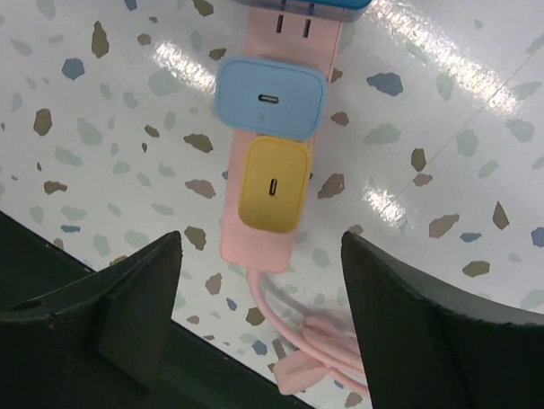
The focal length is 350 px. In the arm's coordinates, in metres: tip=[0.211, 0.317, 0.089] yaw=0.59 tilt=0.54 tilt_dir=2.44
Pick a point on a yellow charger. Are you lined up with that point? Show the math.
Yellow charger: at (276, 184)
Going straight down, the gripper lands at: (264, 232)
Error right in the picture ≈ 0.006 m
Error up in the picture ≈ 0.023 m
Picture right, in the arm's axes = (cos(yaw), sin(yaw)) = (cos(0.59), sin(0.59)) = (0.831, 0.556)
Picture up, in the arm's axes = (-sin(yaw), cos(yaw)) = (-0.556, 0.831)
Move = error right × picture right + error up × picture up = 0.006 × (0.831, 0.556) + 0.023 × (-0.556, 0.831) = (-0.008, 0.022) m
Target = tip + move = (0.211, 0.317) + (-0.008, 0.022) = (0.203, 0.339) m
Length of the move = √((-0.008)² + 0.022²) = 0.023 m
Lined up (within 0.02 m)? 0.023 ≥ 0.02, so no
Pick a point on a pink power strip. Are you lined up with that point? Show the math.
Pink power strip: at (261, 247)
Going straight down, the gripper lands at: (264, 232)
Error right in the picture ≈ -0.009 m
Error up in the picture ≈ -0.032 m
Picture right, in the arm's axes = (cos(yaw), sin(yaw)) = (cos(0.59), sin(0.59)) = (0.831, 0.556)
Picture up, in the arm's axes = (-sin(yaw), cos(yaw)) = (-0.556, 0.831)
Move = error right × picture right + error up × picture up = -0.009 × (0.831, 0.556) + (-0.032) × (-0.556, 0.831) = (0.010, -0.032) m
Target = tip + move = (0.211, 0.317) + (0.010, -0.032) = (0.221, 0.285) m
Length of the move = √(0.010² + (-0.032)²) = 0.034 m
Lined up (within 0.02 m)? 0.034 ≥ 0.02, so no
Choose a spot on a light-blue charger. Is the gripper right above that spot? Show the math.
Light-blue charger: at (270, 99)
Going straight down, the gripper lands at: (264, 232)
Error right in the picture ≈ 0.002 m
Error up in the picture ≈ 0.057 m
Picture right, in the arm's axes = (cos(yaw), sin(yaw)) = (cos(0.59), sin(0.59)) = (0.831, 0.556)
Picture up, in the arm's axes = (-sin(yaw), cos(yaw)) = (-0.556, 0.831)
Move = error right × picture right + error up × picture up = 0.002 × (0.831, 0.556) + 0.057 × (-0.556, 0.831) = (-0.030, 0.048) m
Target = tip + move = (0.211, 0.317) + (-0.030, 0.048) = (0.181, 0.365) m
Length of the move = √((-0.030)² + 0.048²) = 0.057 m
Lined up (within 0.02 m)? 0.057 ≥ 0.02, so no
